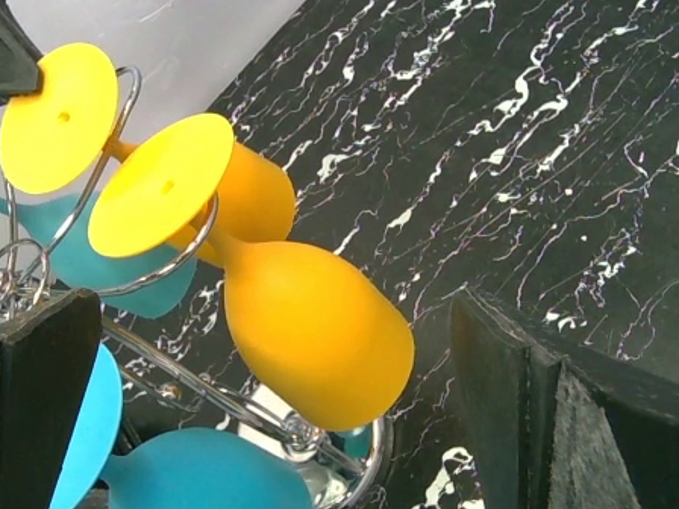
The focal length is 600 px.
**Tell me the distance from the camera to pixel (228, 143).
A: 100.6 cm
B: 48.3 cm
C: 209.5 cm
D: 23.2 cm**
D

**depth of pixel (68, 124)
A: 52.1 cm
B: 26.5 cm
C: 102.5 cm**
B

**How far do you reckon pixel (58, 368) is from pixel (429, 391)?
A: 24.7 cm
B: 41.4 cm
C: 69.4 cm**
B

